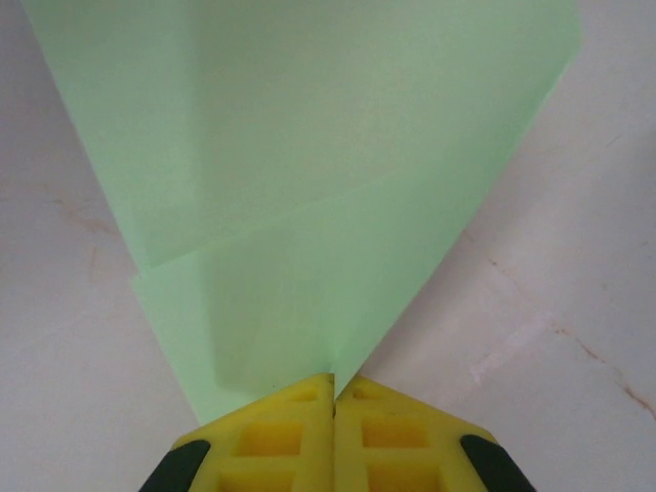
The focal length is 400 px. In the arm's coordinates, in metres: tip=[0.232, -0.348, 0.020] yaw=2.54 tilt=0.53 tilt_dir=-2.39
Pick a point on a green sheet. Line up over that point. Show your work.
Green sheet: at (294, 154)
Where the gripper would land: (335, 395)
Offset right in the picture ≈ -0.009 m
Offset up in the picture ≈ 0.056 m
Picture right, in the arm's axes = (cos(yaw), sin(yaw)) = (cos(2.54), sin(2.54)) = (-0.824, 0.566)
Picture up, in the arm's axes = (-sin(yaw), cos(yaw)) = (-0.566, -0.824)
Move = offset right × picture right + offset up × picture up = -0.009 × (-0.824, 0.566) + 0.056 × (-0.566, -0.824) = (-0.024, -0.051) m
Target = tip + move = (0.232, -0.348) + (-0.024, -0.051) = (0.208, -0.399) m
Distance to move = √((-0.024)² + (-0.051)²) = 0.056 m
Lined up to begin with (within 0.02 m)? 0.056 ≥ 0.02, so no
